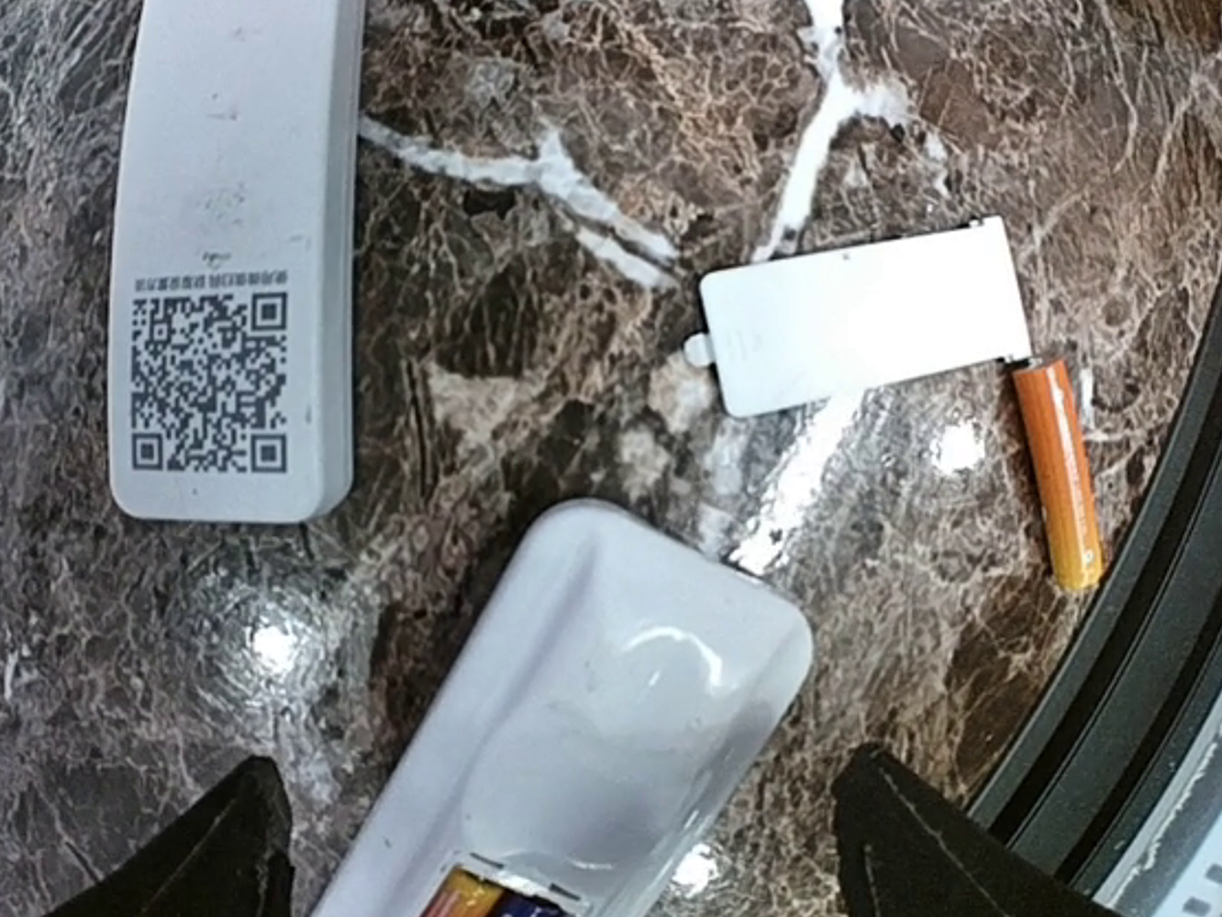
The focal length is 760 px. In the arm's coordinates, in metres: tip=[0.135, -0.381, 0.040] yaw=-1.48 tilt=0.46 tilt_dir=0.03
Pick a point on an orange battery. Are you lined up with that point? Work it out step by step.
Orange battery: pixel (1042, 383)
Spot straight below the gripper: (564, 774)
Gap right in the picture ≈ 0.086 m
Gap up in the picture ≈ 0.055 m
Picture right, in the arm's axes = (cos(yaw), sin(yaw)) = (cos(-1.48), sin(-1.48)) = (0.091, -0.996)
Picture up, in the arm's axes = (-sin(yaw), cos(yaw)) = (0.996, 0.091)
Move = gap right · picture right + gap up · picture up = 0.086 · (0.091, -0.996) + 0.055 · (0.996, 0.091) = (0.063, -0.081) m
Target = tip + move = (0.135, -0.381) + (0.063, -0.081) = (0.198, -0.462) m
Length of the move = √(0.063² + (-0.081)²) = 0.103 m
Lined up (within 0.02 m)? 0.103 ≥ 0.02, so no
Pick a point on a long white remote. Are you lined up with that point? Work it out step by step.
Long white remote: pixel (231, 236)
Spot straight below the gripper: (564, 774)
Gap right in the picture ≈ -0.046 m
Gap up in the picture ≈ 0.079 m
Picture right, in the arm's axes = (cos(yaw), sin(yaw)) = (cos(-1.48), sin(-1.48)) = (0.091, -0.996)
Picture up, in the arm's axes = (-sin(yaw), cos(yaw)) = (0.996, 0.091)
Move = gap right · picture right + gap up · picture up = -0.046 · (0.091, -0.996) + 0.079 · (0.996, 0.091) = (0.074, 0.053) m
Target = tip + move = (0.135, -0.381) + (0.074, 0.053) = (0.209, -0.328) m
Length of the move = √(0.074² + 0.053²) = 0.091 m
Lined up (within 0.02 m)? 0.091 ≥ 0.02, so no
